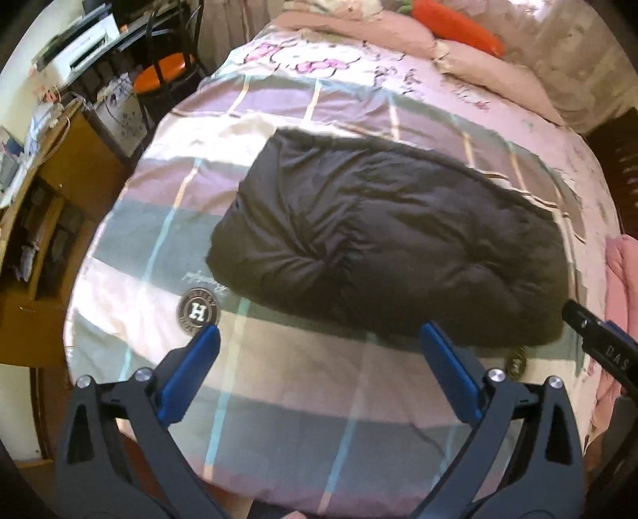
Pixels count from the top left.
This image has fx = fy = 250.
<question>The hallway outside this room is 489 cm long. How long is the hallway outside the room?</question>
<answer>The hallway is 489 cm long.</answer>
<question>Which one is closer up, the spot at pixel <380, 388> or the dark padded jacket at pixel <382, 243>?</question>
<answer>the dark padded jacket at pixel <382, 243></answer>
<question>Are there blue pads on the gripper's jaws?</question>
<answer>Yes, there are.</answer>
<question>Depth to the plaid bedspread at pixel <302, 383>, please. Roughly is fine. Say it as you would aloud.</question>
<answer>three hundred forty-seven millimetres</answer>
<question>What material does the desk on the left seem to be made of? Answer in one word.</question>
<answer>Wood</answer>
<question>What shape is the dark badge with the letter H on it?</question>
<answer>Round, like a circle</answer>
